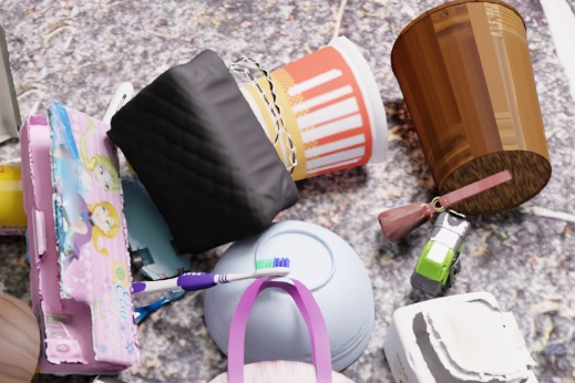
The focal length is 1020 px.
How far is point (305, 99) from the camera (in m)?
0.90
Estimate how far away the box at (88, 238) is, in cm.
84.9
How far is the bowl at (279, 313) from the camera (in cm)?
86.5
